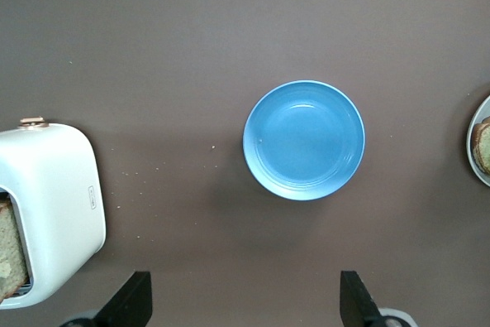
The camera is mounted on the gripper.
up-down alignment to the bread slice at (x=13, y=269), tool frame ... Down 9.2 cm
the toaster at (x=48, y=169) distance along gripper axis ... 24.7 cm
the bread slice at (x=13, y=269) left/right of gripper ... Left
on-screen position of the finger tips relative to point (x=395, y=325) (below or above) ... Above
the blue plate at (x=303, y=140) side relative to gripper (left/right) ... Right
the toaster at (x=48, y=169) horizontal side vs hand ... Left
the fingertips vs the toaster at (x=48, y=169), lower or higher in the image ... Lower
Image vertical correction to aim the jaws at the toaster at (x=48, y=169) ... Up
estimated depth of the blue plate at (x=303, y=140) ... 53.5 cm
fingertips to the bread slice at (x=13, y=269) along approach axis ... 21.1 cm
